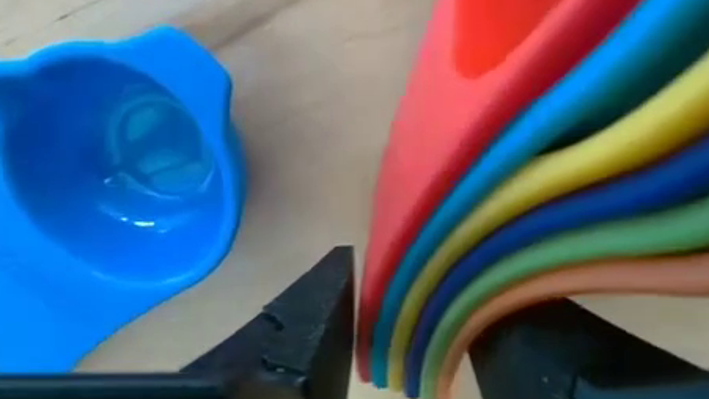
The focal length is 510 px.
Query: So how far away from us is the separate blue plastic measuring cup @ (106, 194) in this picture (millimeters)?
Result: Estimated at 118 mm.
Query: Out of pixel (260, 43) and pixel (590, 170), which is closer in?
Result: Pixel (590, 170) is nearer the lens.
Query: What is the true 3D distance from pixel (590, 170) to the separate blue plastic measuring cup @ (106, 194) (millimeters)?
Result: Around 103 mm, point to point.
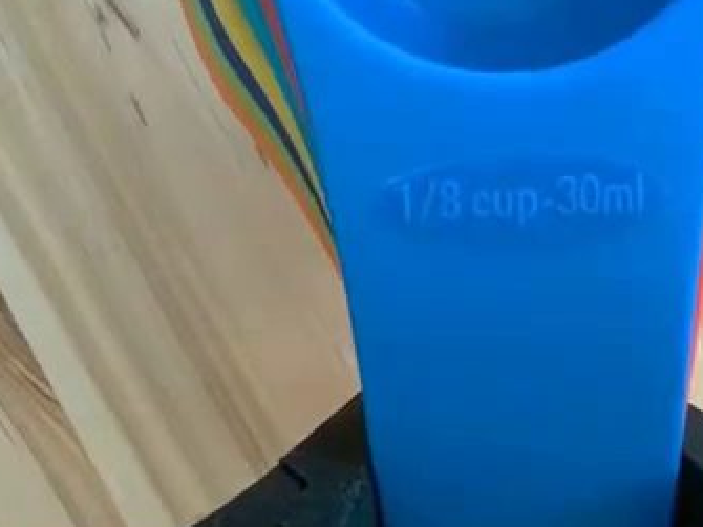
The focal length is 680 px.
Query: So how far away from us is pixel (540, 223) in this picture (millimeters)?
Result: Estimated at 66 mm.
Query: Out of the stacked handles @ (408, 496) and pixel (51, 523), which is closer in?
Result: The stacked handles @ (408, 496) is nearer the lens.
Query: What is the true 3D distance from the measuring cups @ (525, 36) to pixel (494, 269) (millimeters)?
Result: Around 24 mm, point to point.
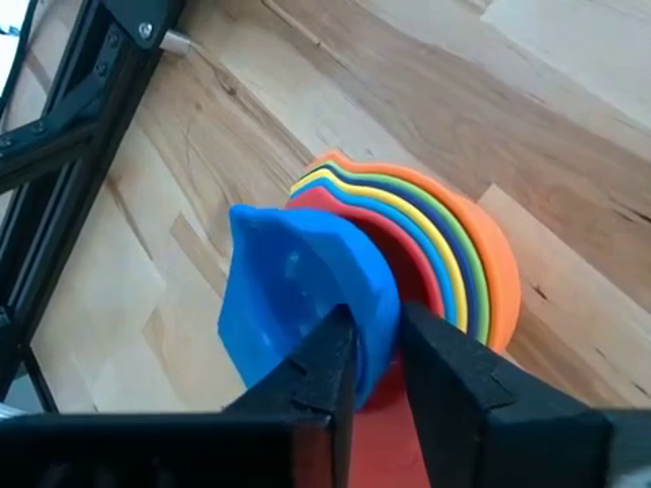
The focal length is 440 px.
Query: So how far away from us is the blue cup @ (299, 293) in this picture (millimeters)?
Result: Estimated at 126 mm.
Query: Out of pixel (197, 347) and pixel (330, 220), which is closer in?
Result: Pixel (330, 220) is nearer the lens.
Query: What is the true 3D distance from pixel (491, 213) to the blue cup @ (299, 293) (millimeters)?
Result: Around 88 mm, point to point.
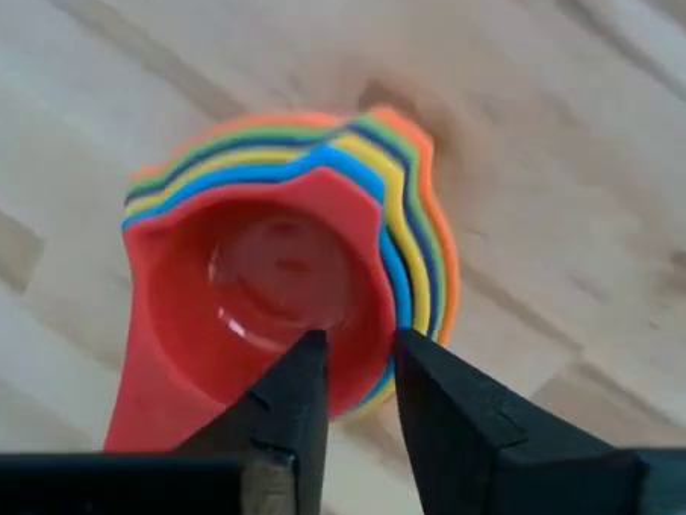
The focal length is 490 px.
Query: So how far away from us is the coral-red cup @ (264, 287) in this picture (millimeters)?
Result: Estimated at 129 mm.
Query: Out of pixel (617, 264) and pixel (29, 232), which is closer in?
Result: Pixel (617, 264) is nearer the lens.
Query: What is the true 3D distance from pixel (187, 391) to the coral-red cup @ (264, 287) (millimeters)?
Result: Around 33 mm, point to point.
